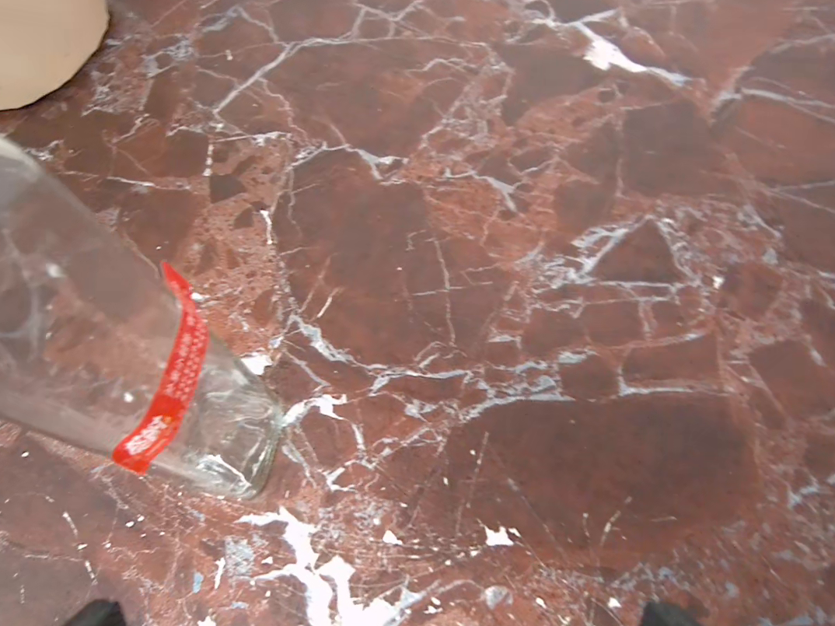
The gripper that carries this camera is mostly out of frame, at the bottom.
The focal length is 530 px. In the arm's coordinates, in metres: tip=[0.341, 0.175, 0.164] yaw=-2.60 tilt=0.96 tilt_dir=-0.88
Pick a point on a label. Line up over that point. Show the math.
Label: pixel (158, 426)
Going straight down, the gripper lands at: (450, 622)
Offset right in the image ≈ -0.089 m
Offset up in the image ≈ 0.055 m
Image right, in the arm's axes = (cos(yaw), sin(yaw)) = (cos(-2.60), sin(-2.60)) = (-0.857, -0.516)
Image up, in the arm's axes = (-sin(yaw), cos(yaw)) = (0.516, -0.857)
Move = offset right × image right + offset up × image up = -0.089 × (-0.857, -0.516) + 0.055 × (0.516, -0.857) = (0.105, -0.001) m
New position = tip + move = (0.341, 0.175) + (0.105, -0.001) = (0.446, 0.174) m
Length of the move = √(0.105² + (-0.001)²) = 0.105 m
Lined up before the move (within 0.02 m)? 0.105 ≥ 0.02, so no
